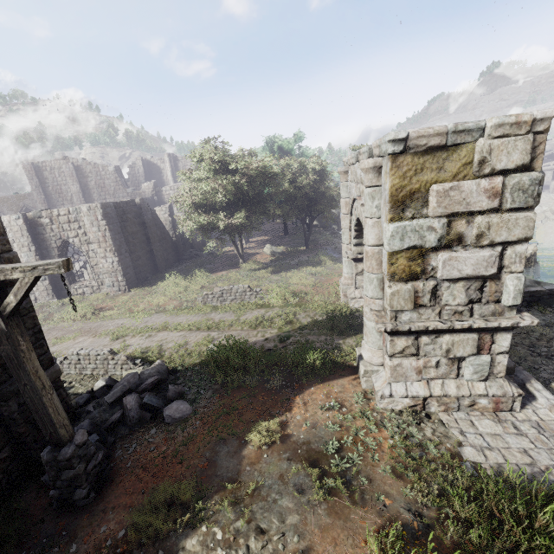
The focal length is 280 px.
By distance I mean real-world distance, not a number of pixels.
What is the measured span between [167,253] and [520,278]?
25.4 metres

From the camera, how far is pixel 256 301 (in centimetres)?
1394

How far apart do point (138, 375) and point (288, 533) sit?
6.22 metres

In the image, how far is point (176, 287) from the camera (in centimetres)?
1673

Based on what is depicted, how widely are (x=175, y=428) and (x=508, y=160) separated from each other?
889 cm

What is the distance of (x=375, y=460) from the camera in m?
5.38

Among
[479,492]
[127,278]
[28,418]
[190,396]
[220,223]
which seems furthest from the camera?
[127,278]

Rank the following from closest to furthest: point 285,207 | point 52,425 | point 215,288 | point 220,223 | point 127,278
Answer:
point 52,425 → point 215,288 → point 220,223 → point 127,278 → point 285,207

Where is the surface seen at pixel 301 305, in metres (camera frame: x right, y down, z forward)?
(1.15, 1.31, 12.90)

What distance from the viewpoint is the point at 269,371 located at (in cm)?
830

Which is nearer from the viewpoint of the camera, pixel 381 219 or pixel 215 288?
pixel 381 219

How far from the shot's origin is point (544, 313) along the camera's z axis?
10484 mm

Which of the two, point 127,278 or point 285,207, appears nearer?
point 127,278

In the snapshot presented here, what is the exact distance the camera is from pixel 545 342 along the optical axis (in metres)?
9.02

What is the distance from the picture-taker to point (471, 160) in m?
4.83

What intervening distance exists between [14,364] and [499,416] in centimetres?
959

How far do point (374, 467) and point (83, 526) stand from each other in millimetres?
5373

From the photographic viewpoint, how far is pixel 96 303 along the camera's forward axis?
55.7 ft

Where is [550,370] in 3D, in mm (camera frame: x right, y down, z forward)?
(7887, 2688, 8000)

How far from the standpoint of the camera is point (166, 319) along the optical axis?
13031 mm

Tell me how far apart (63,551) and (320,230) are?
41407mm

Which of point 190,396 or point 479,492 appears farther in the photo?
point 190,396

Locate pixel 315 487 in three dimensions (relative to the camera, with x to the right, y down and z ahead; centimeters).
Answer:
(69, 379, 498)
